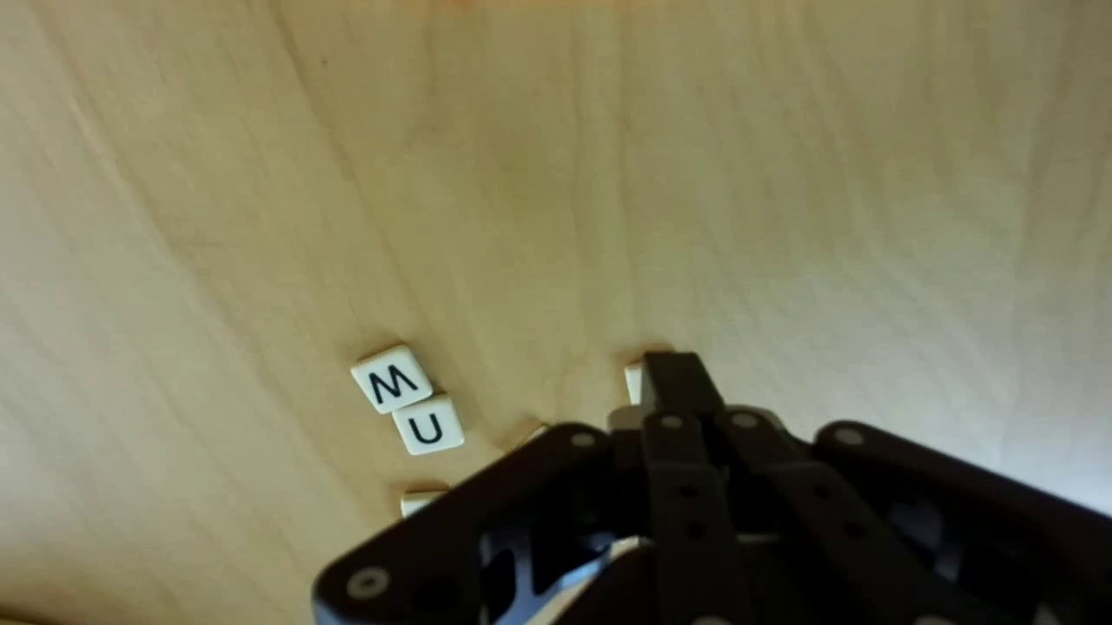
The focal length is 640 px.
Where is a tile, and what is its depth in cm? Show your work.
Pixel: (387, 374)
Edge pixels: (365, 394), (420, 366)
Span in pixels = √((420 − 365)² + (394 − 366)²) = 62 px
Physical span ≈ 1.9 cm
Depth = focal length × physical span ÷ span in pixels = 640 × 1.9 ÷ 62 = 19.6 cm
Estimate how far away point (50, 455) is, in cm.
20.4
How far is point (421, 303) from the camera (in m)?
0.188
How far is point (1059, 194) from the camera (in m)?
0.183
